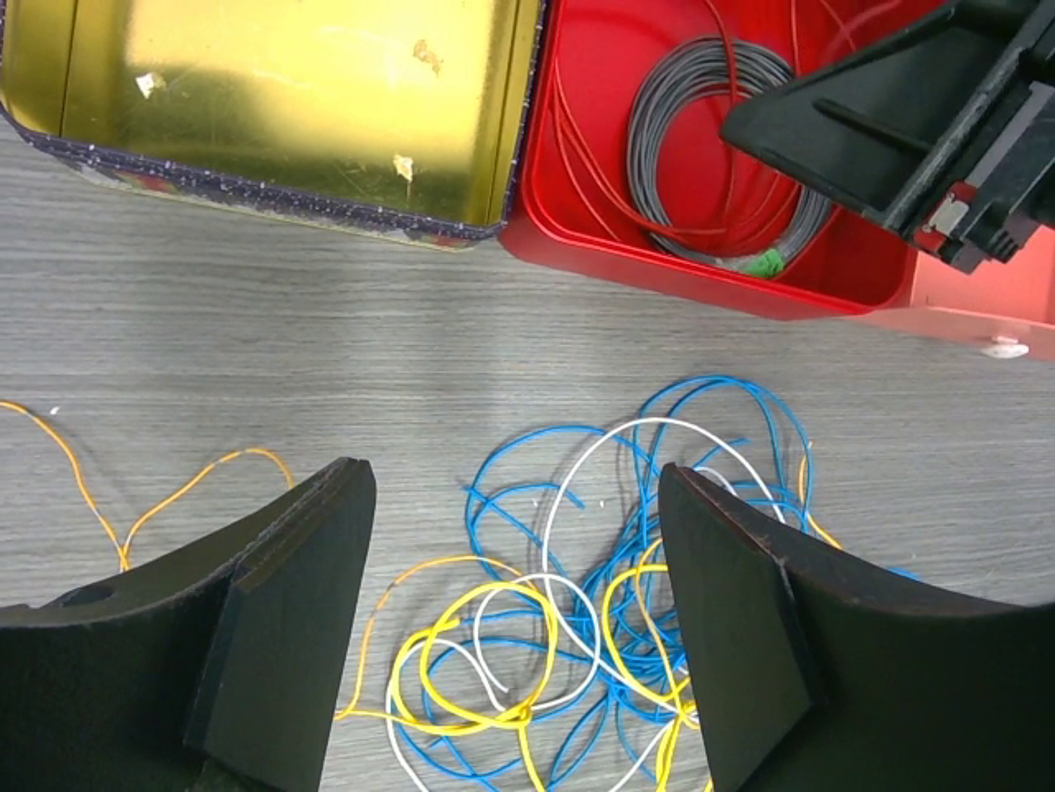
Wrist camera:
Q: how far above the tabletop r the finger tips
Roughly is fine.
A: around 6 inches
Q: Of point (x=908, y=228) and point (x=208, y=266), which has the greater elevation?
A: point (x=908, y=228)
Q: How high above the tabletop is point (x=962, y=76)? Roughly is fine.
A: around 6 inches
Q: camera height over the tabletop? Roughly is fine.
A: around 12 inches
